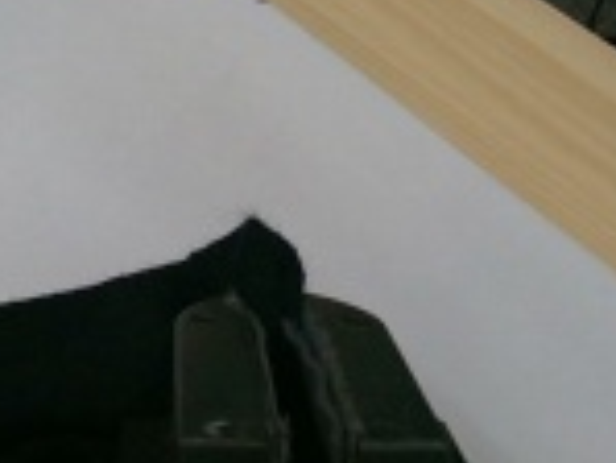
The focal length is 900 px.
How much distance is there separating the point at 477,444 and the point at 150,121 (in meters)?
0.14

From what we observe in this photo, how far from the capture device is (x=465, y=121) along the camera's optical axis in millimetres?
324

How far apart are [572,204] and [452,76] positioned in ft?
0.21

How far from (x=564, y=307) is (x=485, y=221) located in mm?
34

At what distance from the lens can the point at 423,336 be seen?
0.25 m

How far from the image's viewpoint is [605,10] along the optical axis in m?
1.39

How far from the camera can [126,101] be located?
0.945ft

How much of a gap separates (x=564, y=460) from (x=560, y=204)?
102 millimetres

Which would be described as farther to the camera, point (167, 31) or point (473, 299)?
point (167, 31)

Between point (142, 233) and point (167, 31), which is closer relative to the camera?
point (142, 233)

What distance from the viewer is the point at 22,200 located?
0.860 feet

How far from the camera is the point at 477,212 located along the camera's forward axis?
0.27m

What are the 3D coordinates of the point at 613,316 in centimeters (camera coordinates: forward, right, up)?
(25.7, 8.2, -2.4)

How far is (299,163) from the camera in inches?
10.95

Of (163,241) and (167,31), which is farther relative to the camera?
(167,31)

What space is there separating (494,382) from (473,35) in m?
0.16

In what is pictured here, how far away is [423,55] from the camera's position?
34.2 centimetres

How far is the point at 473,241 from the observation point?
0.27m

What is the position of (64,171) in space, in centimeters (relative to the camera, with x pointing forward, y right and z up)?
(27.0, -7.5, 1.8)

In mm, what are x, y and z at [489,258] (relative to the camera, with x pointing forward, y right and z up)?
(264, 50, -8)
